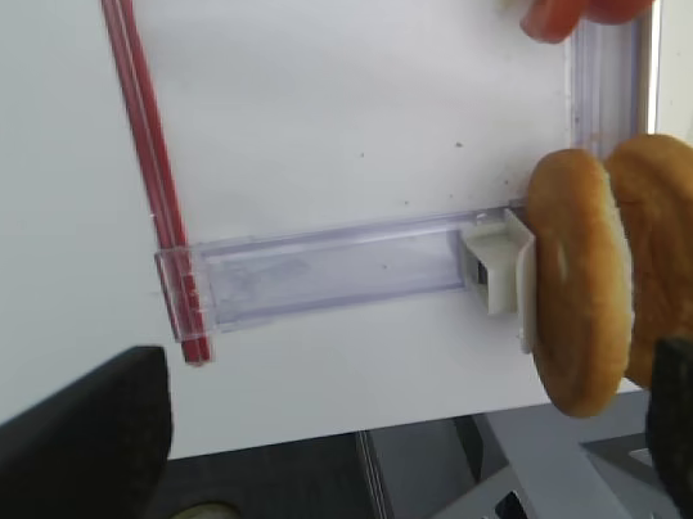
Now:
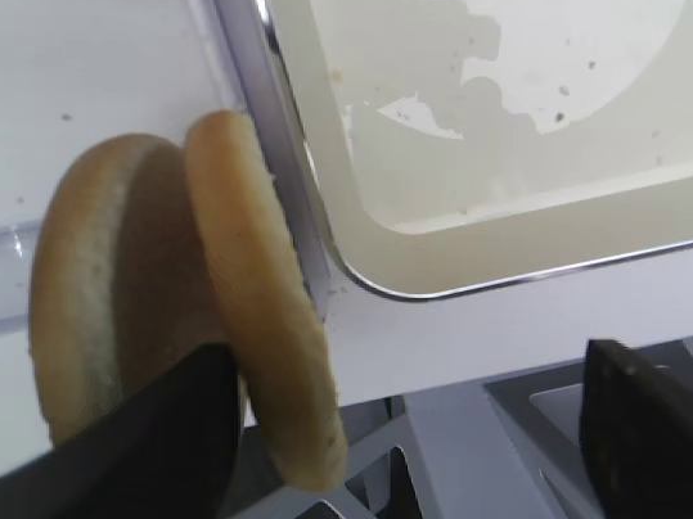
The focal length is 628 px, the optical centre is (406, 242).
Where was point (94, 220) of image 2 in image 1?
[600, 187]
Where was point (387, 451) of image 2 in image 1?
[507, 493]
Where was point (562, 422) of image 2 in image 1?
hidden
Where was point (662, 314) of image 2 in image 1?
out of view
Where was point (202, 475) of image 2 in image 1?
on the gripper
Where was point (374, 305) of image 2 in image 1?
hidden
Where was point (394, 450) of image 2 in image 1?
[510, 494]
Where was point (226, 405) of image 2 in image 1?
on the gripper
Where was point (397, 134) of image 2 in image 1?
hidden
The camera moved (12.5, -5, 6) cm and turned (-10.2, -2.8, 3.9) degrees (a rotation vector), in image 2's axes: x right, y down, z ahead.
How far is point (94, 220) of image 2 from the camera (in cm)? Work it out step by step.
Same point in image 1: (600, 187)
Lens distortion: small
Corrected for the turn = (600, 187) rotated by (10.2, 2.8, -3.9) degrees = (633, 54)
Parallax in x = 633 − 94 = 539 px
Pixels from centre = 633 − 406 = 227 px
Depth = (focal length × move right − pixels from centre × move ahead) ÷ parallax = (628 × 12.5 − 227 × 6) ÷ 539 = (7850 − 1362) ÷ 539 = 6488 ÷ 539 = 12.0 cm
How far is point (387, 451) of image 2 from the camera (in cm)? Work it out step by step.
Same point in image 1: (507, 493)
Lens distortion: small
Corrected for the turn = (507, 493) rotated by (10.2, 2.8, -3.9) degrees = (545, 365)
Parallax in x = 545 − 387 = 158 px
Pixels from centre = 545 − 406 = 139 px
Depth = (focal length × move right − pixels from centre × move ahead) ÷ parallax = (628 × 12.5 − 139 × 6) ÷ 158 = (7850 − 834) ÷ 158 = 7016 ÷ 158 = 44.4 cm
